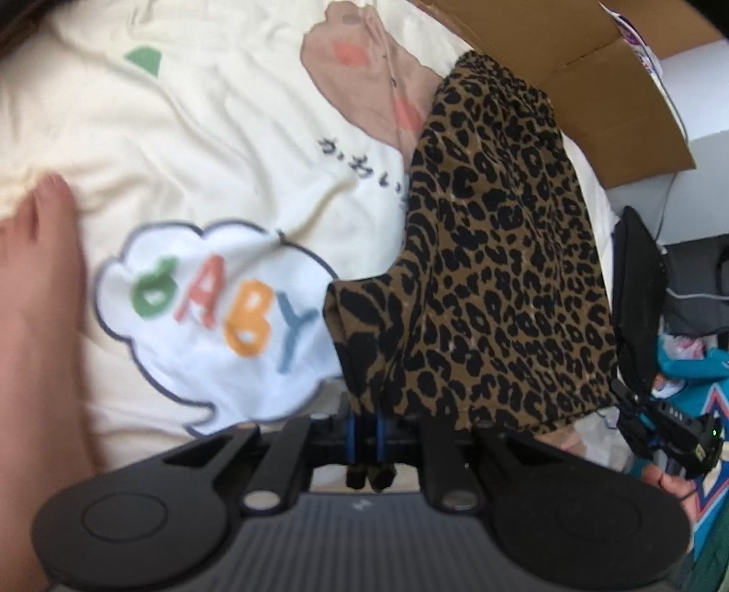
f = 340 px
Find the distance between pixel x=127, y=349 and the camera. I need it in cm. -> 13.8 cm
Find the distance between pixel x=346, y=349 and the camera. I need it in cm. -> 14.1 cm
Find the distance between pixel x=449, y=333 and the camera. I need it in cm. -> 22.9 cm
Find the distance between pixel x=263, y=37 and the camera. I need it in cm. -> 17.7 cm
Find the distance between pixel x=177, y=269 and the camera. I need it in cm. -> 15.0 cm
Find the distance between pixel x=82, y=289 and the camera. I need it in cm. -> 12.4 cm
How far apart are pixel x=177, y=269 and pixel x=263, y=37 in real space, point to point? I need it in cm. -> 18.4 cm
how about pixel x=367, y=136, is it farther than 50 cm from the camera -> no
